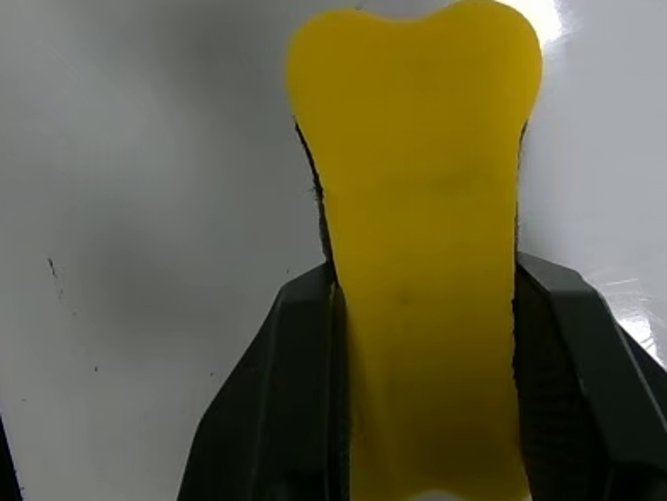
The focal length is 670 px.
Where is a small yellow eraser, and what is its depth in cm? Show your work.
Pixel: (413, 109)
Opposite edges: (414, 21), (420, 493)
Apparent span = sqrt((420 - 414)**2 + (493 - 21)**2) = 472 px
True span ~ 6.2 cm
Depth = focal length * true span / apparent span = 670 * 6.2 / 472 = 8.8 cm
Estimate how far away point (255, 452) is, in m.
0.064
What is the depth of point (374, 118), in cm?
8.1
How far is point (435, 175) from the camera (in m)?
0.081
